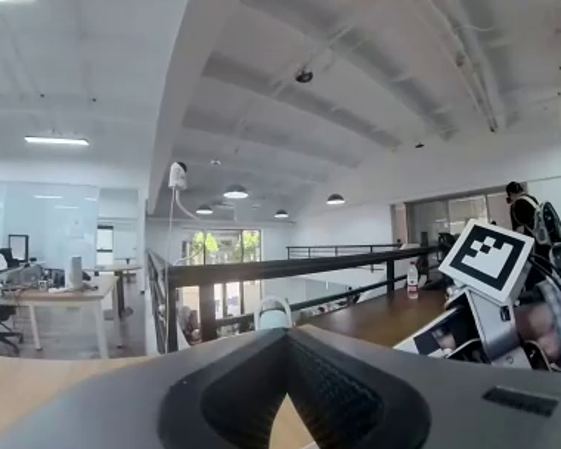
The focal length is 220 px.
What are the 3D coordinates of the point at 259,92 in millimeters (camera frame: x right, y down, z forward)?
(-344, -2046, 3137)

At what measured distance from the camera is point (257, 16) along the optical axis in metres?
1.962

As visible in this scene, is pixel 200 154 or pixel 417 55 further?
pixel 200 154

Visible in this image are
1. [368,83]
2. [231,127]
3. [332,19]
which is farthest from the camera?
[231,127]

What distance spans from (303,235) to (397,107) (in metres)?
3.442

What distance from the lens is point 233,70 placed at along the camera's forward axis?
111.00 inches

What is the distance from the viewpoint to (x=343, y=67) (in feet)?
8.927

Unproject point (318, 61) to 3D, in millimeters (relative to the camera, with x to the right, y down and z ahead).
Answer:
(508, -2273, 2650)

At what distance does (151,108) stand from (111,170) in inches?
78.60

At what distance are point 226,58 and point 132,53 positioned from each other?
131.7 centimetres

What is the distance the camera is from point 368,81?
2973 mm

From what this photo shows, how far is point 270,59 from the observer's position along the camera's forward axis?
264.3 cm

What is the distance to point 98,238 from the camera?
403.0 cm

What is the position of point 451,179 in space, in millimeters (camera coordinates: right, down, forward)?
(3812, -1002, 4179)

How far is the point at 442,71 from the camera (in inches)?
97.56

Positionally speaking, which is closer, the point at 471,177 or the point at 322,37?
the point at 322,37

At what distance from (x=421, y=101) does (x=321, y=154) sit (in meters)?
2.390

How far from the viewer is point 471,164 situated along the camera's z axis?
389.1 cm

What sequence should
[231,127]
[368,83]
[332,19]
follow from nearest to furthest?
[332,19]
[368,83]
[231,127]

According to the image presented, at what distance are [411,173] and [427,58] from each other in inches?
112.42

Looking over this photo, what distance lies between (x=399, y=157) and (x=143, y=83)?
17.998 ft

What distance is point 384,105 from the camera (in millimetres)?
3503

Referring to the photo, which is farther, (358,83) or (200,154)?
(200,154)
